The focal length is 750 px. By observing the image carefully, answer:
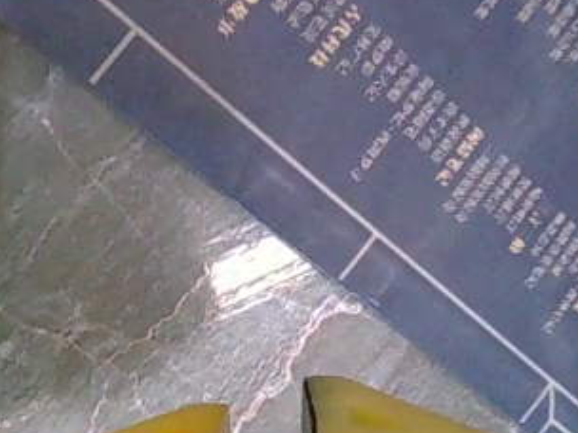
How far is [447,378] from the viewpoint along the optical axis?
14.4cm

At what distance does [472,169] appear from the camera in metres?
0.134

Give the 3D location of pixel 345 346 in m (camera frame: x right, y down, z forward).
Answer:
(0.010, 0.022, 0.133)

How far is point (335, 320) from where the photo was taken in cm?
13.1

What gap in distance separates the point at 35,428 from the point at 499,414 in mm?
87

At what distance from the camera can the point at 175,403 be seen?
4.85 inches

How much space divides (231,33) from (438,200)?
0.158 ft

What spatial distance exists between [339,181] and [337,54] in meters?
0.021

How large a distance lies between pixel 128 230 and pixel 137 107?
0.062ft

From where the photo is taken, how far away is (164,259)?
0.381ft

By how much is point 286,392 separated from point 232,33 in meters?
0.061

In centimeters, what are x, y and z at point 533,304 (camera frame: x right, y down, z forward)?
(4.7, 1.7, 14.7)

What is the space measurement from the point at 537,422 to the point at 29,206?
0.355 feet

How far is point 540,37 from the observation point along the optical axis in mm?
133

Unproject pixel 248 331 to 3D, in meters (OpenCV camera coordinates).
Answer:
(-0.007, 0.019, 0.125)

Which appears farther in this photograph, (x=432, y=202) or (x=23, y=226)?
(x=432, y=202)

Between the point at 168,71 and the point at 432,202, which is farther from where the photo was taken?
the point at 432,202

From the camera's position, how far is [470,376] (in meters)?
0.146

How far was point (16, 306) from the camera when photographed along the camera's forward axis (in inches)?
4.29

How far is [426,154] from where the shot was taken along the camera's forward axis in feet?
0.425

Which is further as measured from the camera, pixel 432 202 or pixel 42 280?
pixel 432 202
